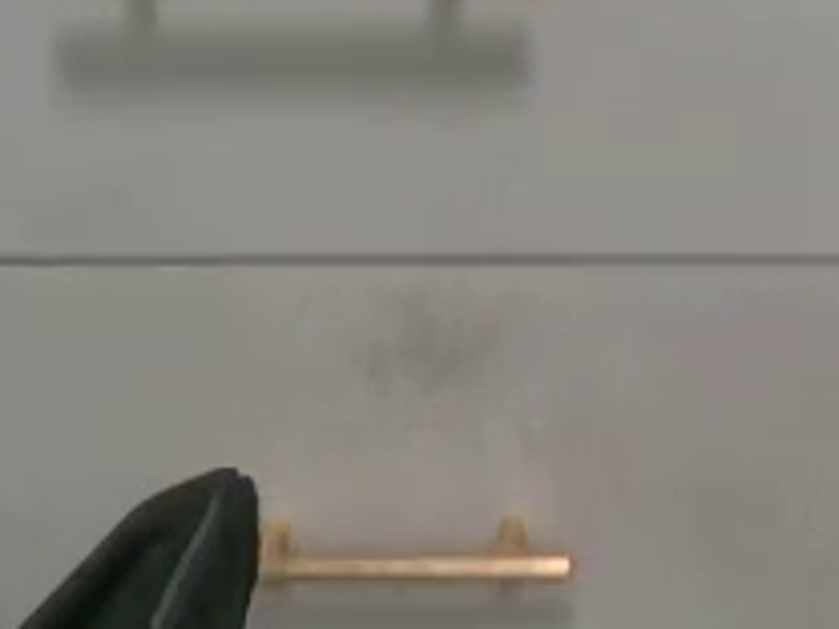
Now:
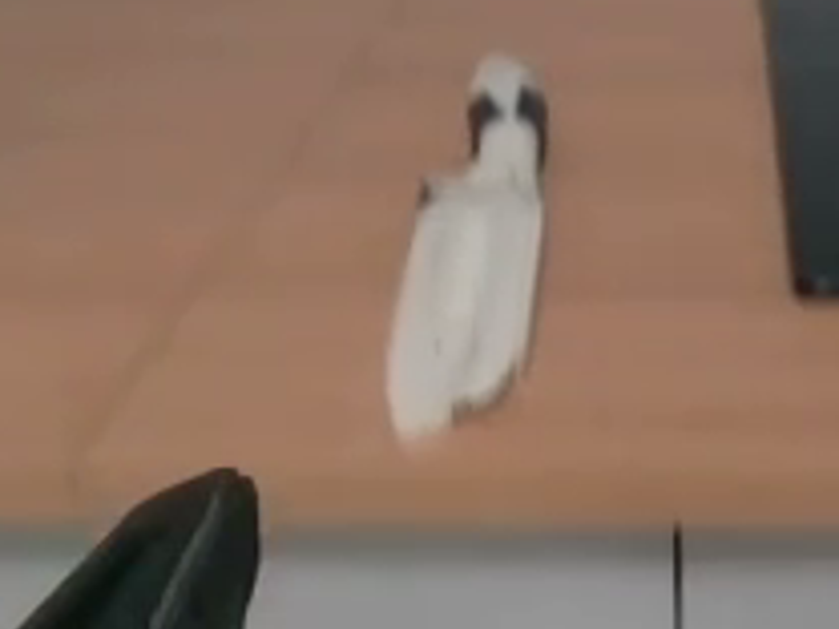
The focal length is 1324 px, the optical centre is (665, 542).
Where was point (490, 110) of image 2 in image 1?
out of view
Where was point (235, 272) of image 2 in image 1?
out of view
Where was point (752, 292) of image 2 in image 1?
out of view
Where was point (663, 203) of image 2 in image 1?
out of view
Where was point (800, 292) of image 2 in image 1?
out of view
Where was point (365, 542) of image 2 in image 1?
out of view
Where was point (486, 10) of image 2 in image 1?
out of view
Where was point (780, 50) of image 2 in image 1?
out of view
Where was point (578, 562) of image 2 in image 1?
out of view
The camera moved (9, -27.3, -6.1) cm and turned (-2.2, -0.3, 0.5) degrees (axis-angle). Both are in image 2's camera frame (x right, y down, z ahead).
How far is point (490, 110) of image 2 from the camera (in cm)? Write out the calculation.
In image 1: out of view, so can't triangulate
Depth ~ 47.5 cm
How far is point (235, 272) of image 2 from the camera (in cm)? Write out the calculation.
In image 1: out of view, so can't triangulate
Depth ~ 41.6 cm
